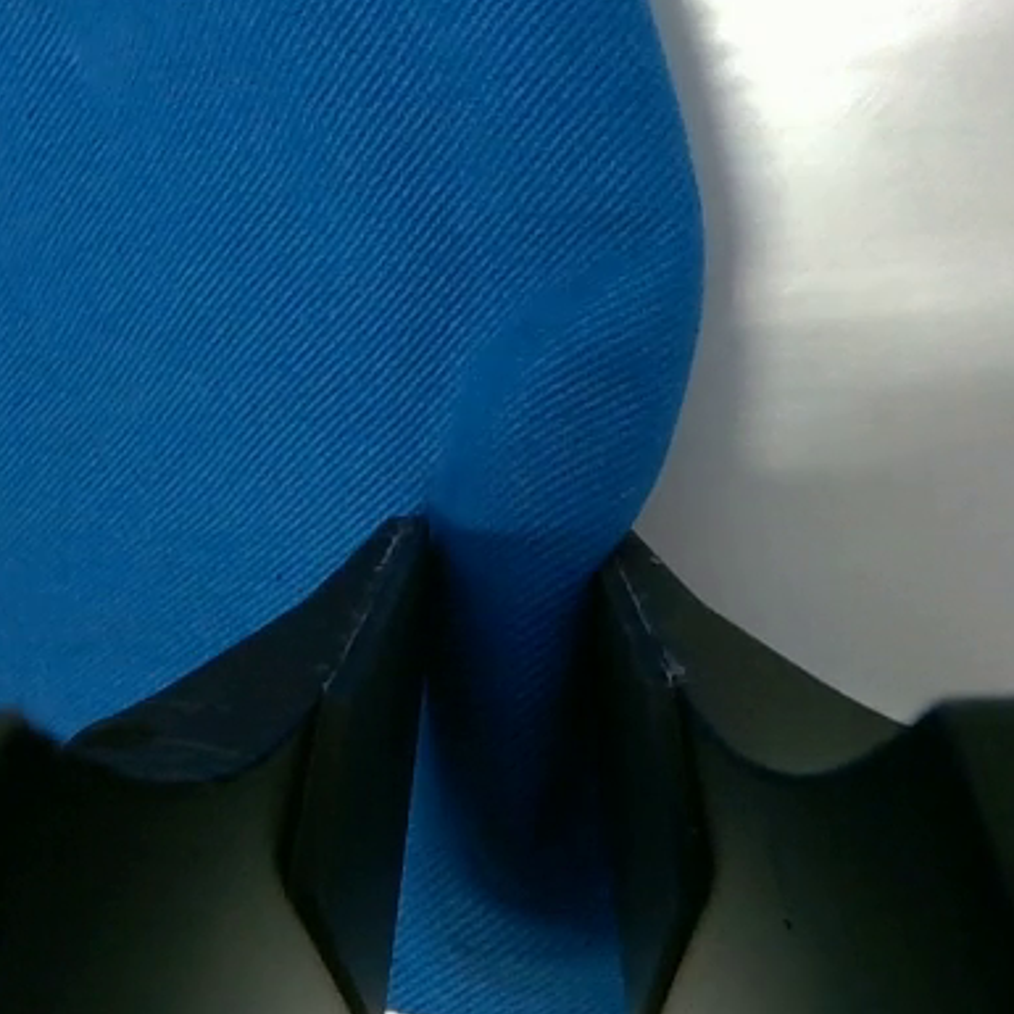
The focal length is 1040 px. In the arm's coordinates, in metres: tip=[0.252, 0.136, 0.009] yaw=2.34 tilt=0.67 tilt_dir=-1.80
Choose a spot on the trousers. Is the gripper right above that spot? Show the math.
Trousers: at (143, 164)
Going straight down, the gripper lands at: (504, 544)
Error right in the picture ~ -0.053 m
Error up in the picture ~ 0.053 m
Picture right, in the arm's axes = (cos(yaw), sin(yaw)) = (cos(2.34), sin(2.34)) = (-0.696, 0.718)
Picture up, in the arm's axes = (-sin(yaw), cos(yaw)) = (-0.718, -0.696)
Move = error right * picture right + error up * picture up = -0.053 * (-0.696, 0.718) + 0.053 * (-0.718, -0.696) = (-0.001, -0.075) m
Target = tip + move = (0.252, 0.136) + (-0.001, -0.075) = (0.251, 0.061) m
Length of the move = sqrt((-0.001)**2 + (-0.075)**2) = 0.075 m
Lined up (within 0.02 m)? 0.075 >= 0.02, so no
